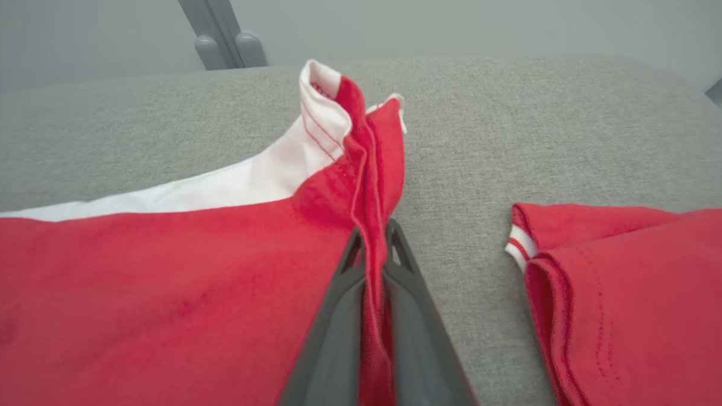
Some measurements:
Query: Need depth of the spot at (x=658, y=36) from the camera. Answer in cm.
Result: 47.8
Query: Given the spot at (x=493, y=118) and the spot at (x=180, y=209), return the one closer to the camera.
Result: spot at (x=180, y=209)
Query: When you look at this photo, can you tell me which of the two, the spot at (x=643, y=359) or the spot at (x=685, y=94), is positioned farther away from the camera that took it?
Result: spot at (x=685, y=94)
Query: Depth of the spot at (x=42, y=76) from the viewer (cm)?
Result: 51.0
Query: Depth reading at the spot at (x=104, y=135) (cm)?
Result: 20.2
